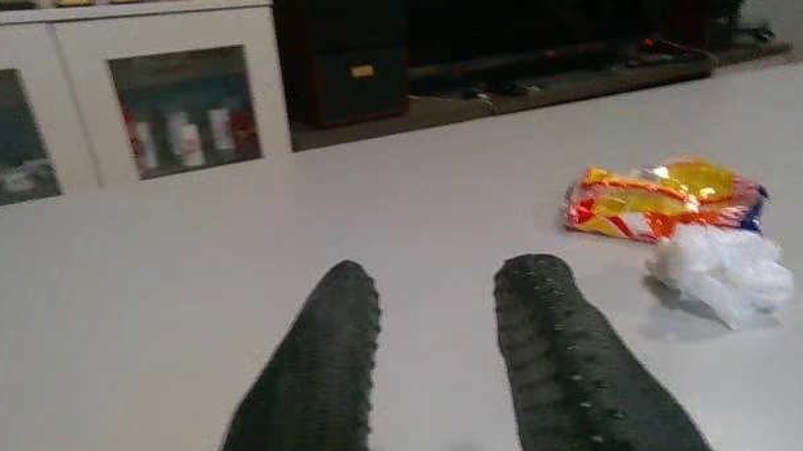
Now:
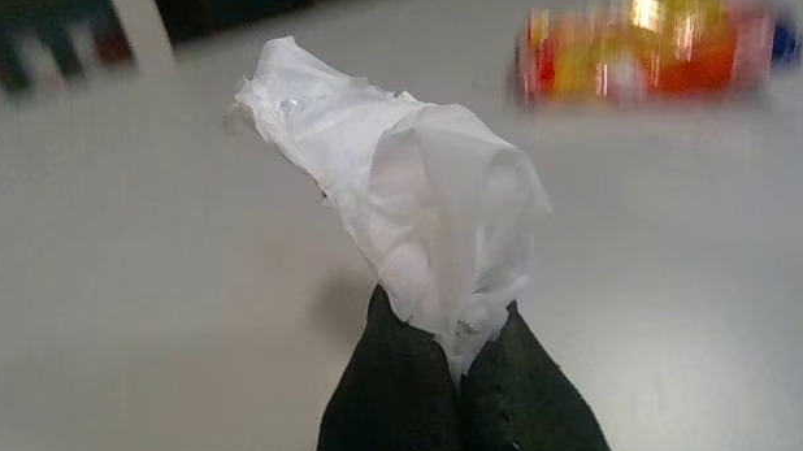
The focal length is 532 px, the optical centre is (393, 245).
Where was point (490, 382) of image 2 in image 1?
on the gripper
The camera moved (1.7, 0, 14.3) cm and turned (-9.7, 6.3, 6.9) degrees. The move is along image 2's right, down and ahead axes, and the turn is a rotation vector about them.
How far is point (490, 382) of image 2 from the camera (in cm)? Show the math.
In image 1: it moves with the camera, so can't triangulate
Depth by eye ≈ 6.5 cm
